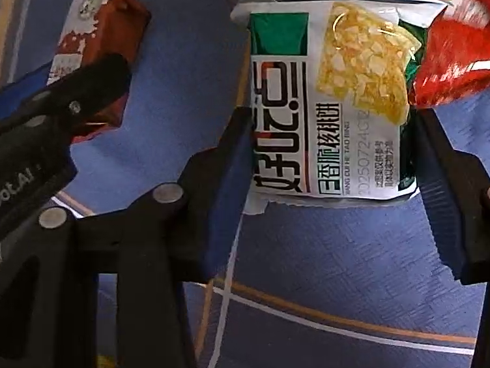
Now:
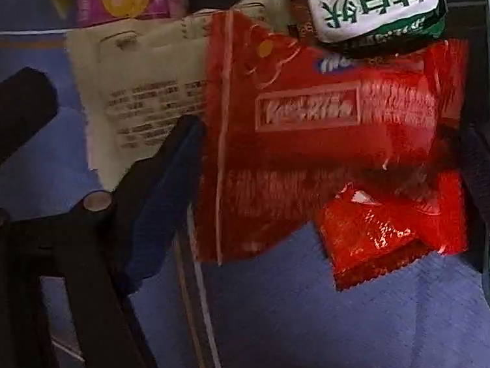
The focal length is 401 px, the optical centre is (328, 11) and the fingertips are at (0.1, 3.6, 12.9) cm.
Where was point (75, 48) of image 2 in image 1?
out of view
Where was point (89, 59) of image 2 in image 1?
out of view
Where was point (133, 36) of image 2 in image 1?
out of view
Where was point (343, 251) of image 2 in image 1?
[426, 69]
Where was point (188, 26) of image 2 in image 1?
out of view
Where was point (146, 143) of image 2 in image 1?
out of view
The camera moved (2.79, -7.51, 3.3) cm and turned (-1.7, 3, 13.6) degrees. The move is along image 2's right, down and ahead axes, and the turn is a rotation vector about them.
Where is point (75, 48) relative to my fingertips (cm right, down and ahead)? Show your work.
Match in image 1: out of view, so can't triangulate
Depth: about 12.8 cm
Right of the camera: about -9.5 cm
Down from the camera: about 1.4 cm
From the fingertips = (right, down, depth) - fingertips = (-9.5, 1.4, 12.8) - (0.1, 3.6, 12.9) = (-9.6, -2.2, -0.1) cm
Between the fingers? no
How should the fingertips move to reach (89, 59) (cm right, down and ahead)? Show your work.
Match in image 1: out of view, so can't triangulate
Depth: about 12.7 cm
Right of the camera: about -8.7 cm
Down from the camera: about 1.7 cm
From the fingertips = (right, down, depth) - fingertips = (-8.7, 1.7, 12.7) - (0.1, 3.6, 12.9) = (-8.8, -1.9, -0.2) cm
Between the fingers? no
